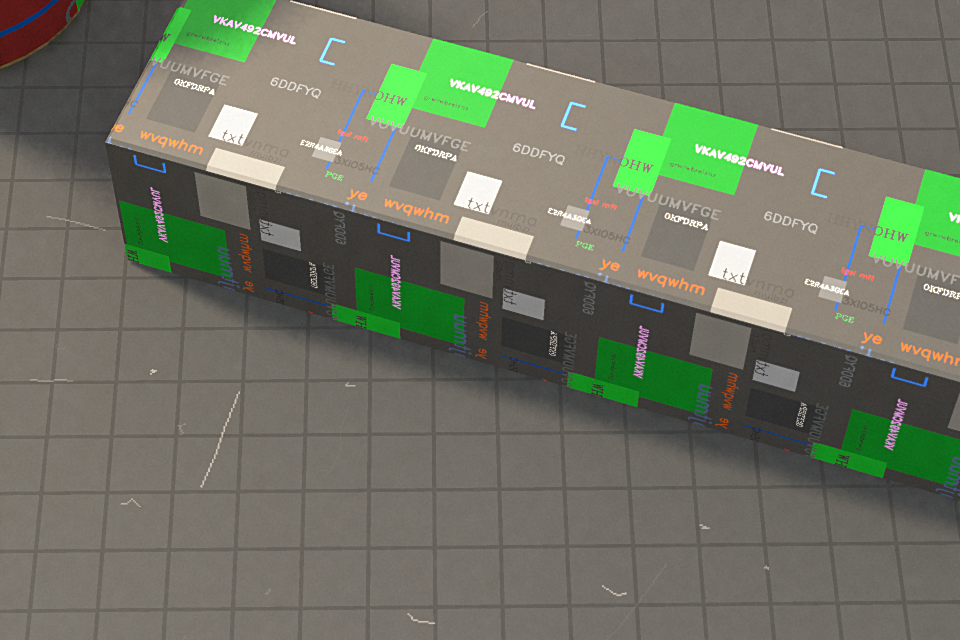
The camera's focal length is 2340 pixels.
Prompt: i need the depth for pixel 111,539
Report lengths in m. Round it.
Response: 0.46m.

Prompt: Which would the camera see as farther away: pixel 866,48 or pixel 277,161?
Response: Pixel 866,48.

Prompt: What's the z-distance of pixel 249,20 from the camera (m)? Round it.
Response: 0.48m.

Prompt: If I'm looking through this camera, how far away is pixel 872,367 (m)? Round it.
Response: 0.44m.

